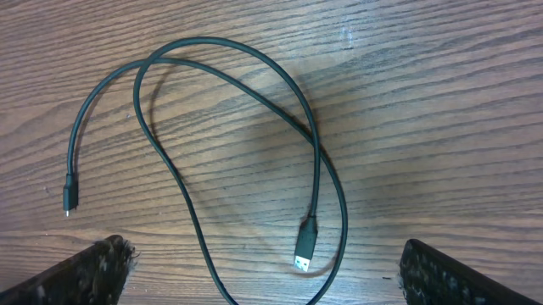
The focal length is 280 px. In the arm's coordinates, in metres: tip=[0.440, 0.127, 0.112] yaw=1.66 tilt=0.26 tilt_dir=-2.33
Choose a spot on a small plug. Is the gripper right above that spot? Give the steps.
Small plug: pixel (308, 232)
Spot straight below the gripper: (296, 162)
Gap right in the picture ≈ 0.010 m
Gap up in the picture ≈ -0.054 m
Picture right, in the arm's axes = (cos(yaw), sin(yaw)) = (cos(1.66), sin(1.66)) = (-0.089, 0.996)
Picture up, in the arm's axes = (-sin(yaw), cos(yaw)) = (-0.996, -0.089)
Move = gap right · picture right + gap up · picture up = 0.010 · (-0.089, 0.996) + (-0.054) · (-0.996, -0.089) = (0.053, 0.015) m
Goal = tip + move = (0.440, 0.127) + (0.053, 0.015) = (0.493, 0.142) m
Length of the move = √(0.053² + 0.015²) = 0.055 m
Lined up (within 0.02 m)? 0.055 ≥ 0.02, so no
